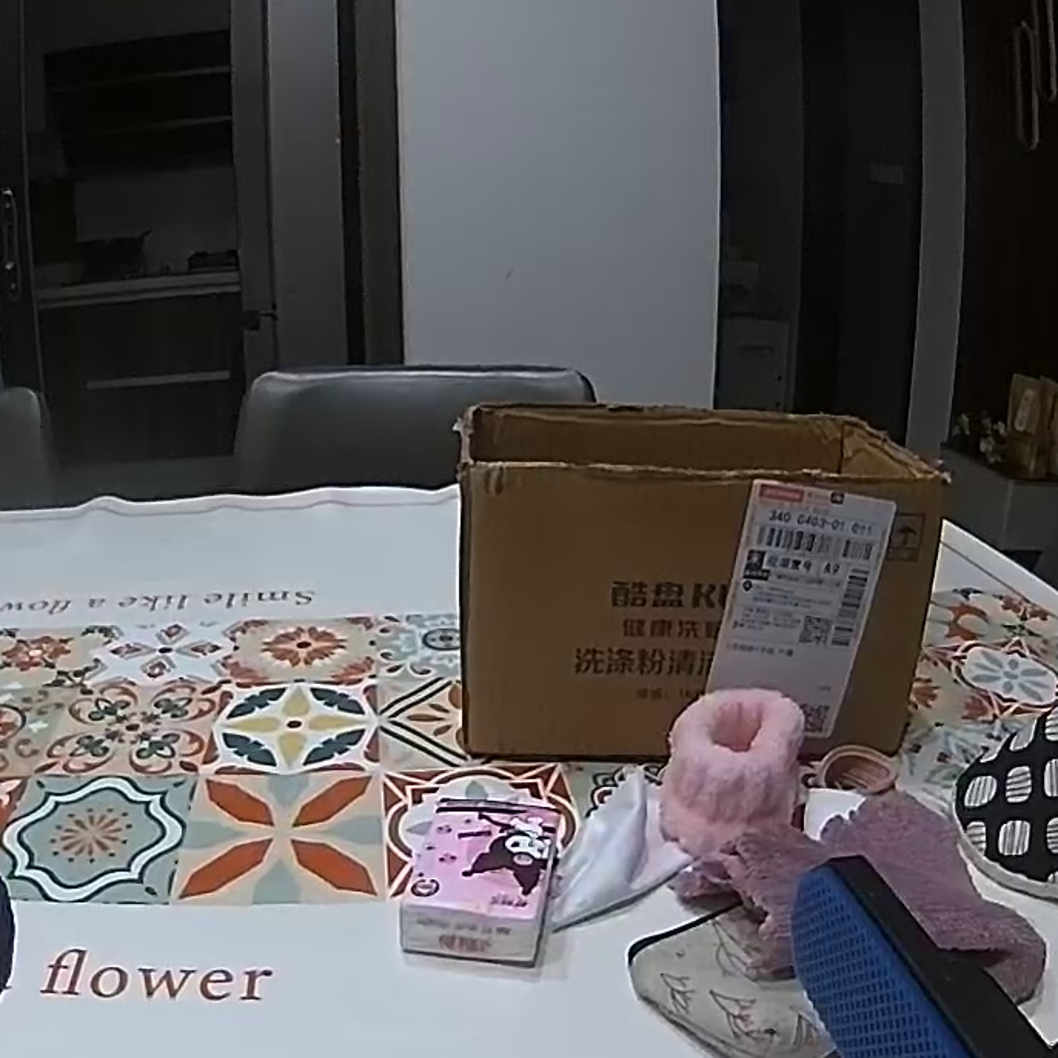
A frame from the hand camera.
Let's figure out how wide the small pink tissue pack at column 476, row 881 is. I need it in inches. 2.1
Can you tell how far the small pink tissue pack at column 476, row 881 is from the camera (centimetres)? 34.2
